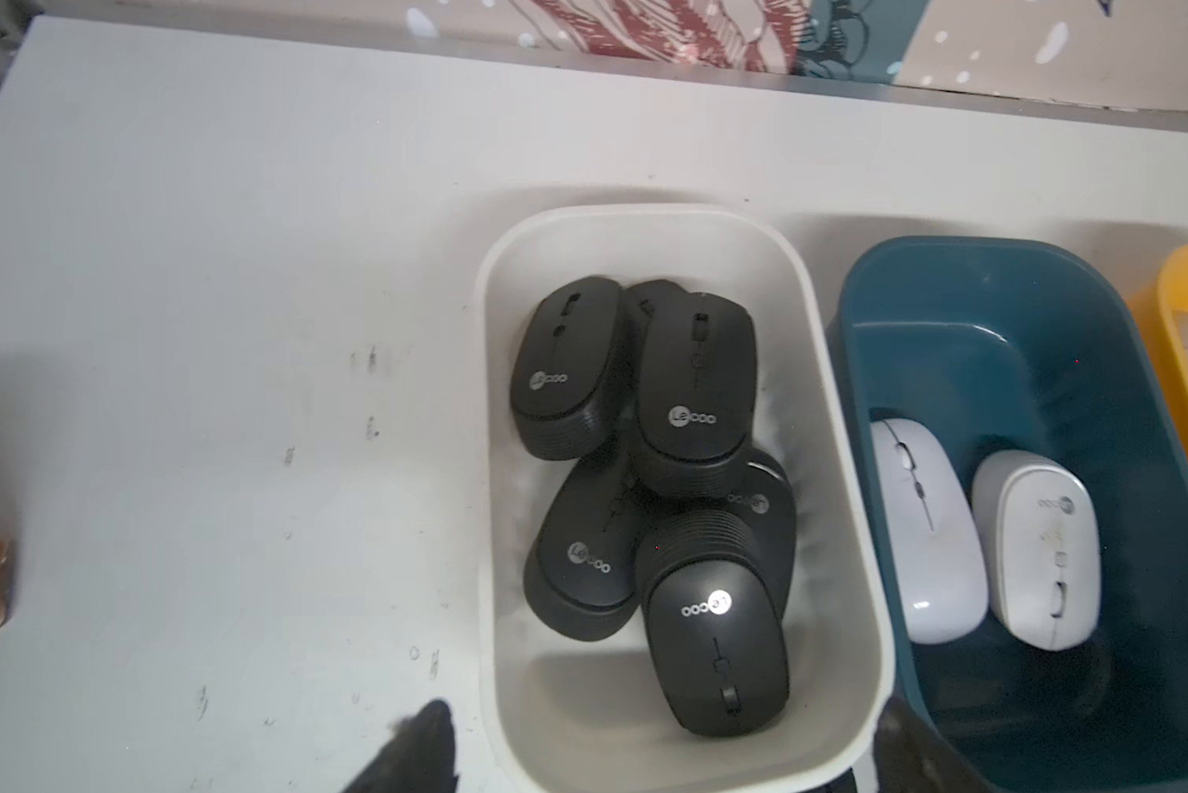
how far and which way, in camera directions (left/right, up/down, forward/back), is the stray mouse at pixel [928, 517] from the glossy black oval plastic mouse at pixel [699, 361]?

right 12.0 cm; down 7.3 cm; forward 2.5 cm

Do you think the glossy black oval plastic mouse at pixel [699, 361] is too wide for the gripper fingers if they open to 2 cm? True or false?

true

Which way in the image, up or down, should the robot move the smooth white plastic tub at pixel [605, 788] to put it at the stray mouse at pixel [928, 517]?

up

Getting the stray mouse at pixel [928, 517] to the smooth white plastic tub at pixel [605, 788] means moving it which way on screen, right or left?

left

